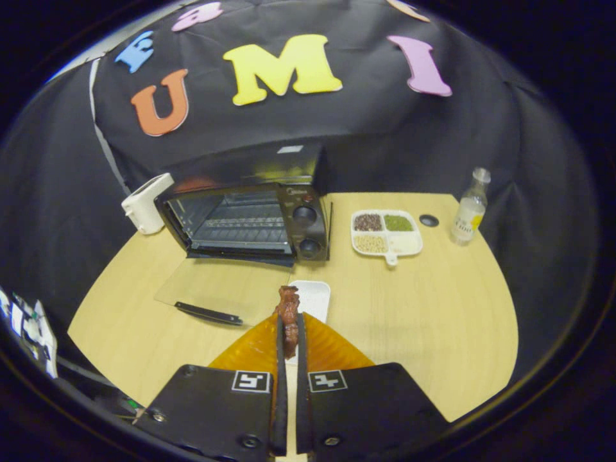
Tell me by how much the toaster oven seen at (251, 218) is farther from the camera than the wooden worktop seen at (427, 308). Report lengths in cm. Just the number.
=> 21.1
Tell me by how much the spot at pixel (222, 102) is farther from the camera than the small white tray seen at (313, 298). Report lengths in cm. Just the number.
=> 19.1
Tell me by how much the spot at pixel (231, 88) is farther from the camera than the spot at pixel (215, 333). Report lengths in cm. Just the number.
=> 18.8
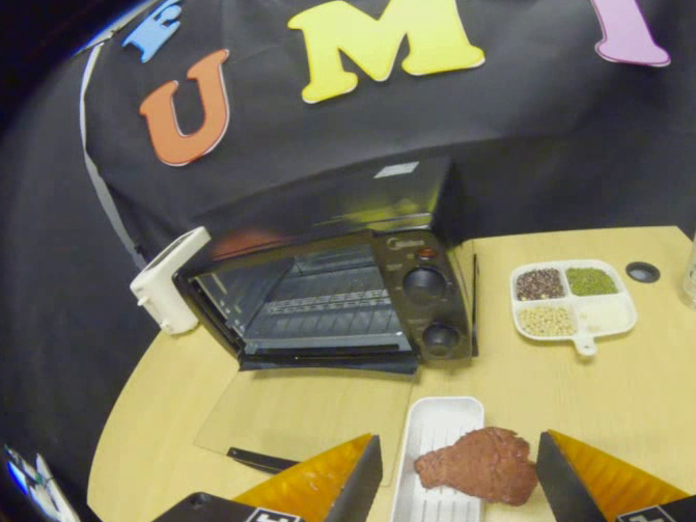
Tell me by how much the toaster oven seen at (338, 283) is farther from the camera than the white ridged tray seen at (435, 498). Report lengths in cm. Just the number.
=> 31.9
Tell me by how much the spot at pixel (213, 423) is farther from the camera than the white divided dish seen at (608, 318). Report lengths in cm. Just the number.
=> 11.2
